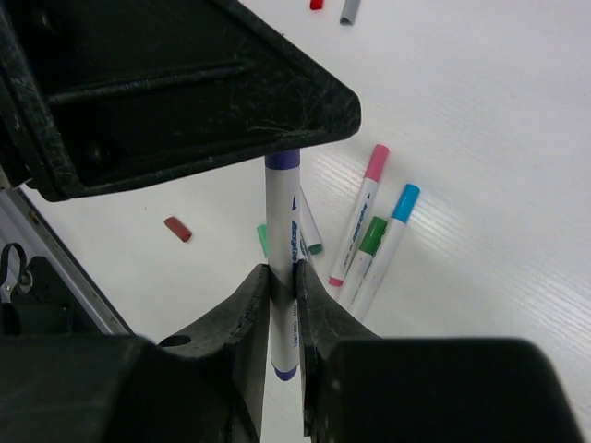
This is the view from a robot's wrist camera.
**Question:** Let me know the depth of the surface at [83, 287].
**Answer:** 411 mm.

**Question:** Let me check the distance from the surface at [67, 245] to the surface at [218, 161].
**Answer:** 419 mm.

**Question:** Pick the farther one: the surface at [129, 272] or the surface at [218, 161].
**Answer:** The surface at [129, 272].

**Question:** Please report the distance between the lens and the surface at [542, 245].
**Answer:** 251 mm.

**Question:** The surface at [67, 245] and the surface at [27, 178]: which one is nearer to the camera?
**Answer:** The surface at [27, 178].

